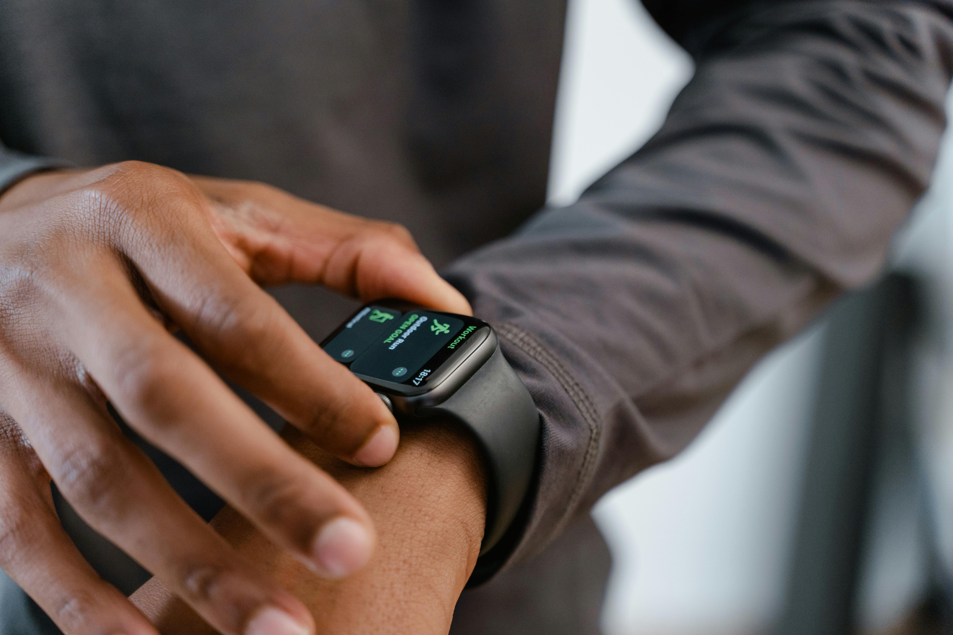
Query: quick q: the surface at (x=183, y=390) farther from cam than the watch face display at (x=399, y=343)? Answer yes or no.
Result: No
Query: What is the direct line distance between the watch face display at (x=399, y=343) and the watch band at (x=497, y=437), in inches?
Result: Roughly 1.4 in in a straight line.
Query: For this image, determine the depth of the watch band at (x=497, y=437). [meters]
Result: It's 0.180 m away.
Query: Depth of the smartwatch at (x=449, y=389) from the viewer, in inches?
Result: The depth is 7.2 in.
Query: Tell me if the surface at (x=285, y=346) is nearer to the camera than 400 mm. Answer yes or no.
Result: Yes
